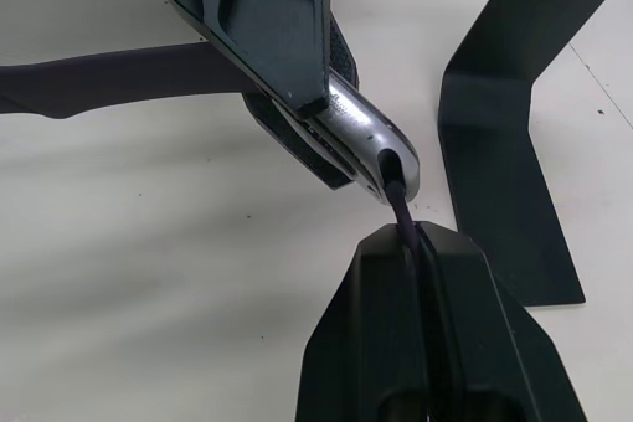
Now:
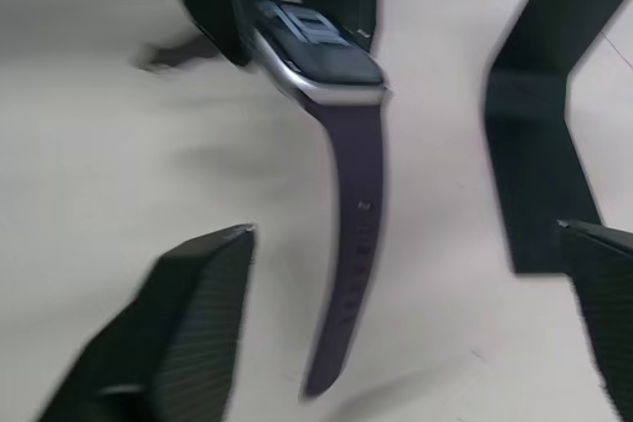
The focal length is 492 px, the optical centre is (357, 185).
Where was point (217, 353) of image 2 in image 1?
on the gripper
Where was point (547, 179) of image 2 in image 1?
[507, 194]
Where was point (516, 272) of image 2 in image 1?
hidden
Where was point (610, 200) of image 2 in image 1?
[568, 217]
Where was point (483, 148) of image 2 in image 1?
[439, 158]
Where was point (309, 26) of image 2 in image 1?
moved
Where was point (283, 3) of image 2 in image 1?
moved
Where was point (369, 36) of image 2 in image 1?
moved
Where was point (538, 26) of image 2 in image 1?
[502, 27]
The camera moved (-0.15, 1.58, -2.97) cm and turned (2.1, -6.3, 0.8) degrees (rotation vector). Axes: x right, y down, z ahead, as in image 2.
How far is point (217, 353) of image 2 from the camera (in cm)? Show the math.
In image 1: it moves with the camera, so can't triangulate
Depth by eye ≈ 7.8 cm
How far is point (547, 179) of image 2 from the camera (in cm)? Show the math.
In image 1: (507, 194)
Lens distortion: small
With the camera's turn undone = (507, 194) rotated by (-2.1, 6.3, -0.8) degrees = (569, 210)
Parallax in y = 210 - 179 = 31 px
Pixels from centre = 210 - 185 = 25 px
Depth = (focal length * move down - pixels from centre * move ahead) / parallax = (492 * 1.58 - 25 * (-2.97)) / 31 = (777.36 - (-74.25)) / 31 = 851.61 / 31 = 27.5 cm
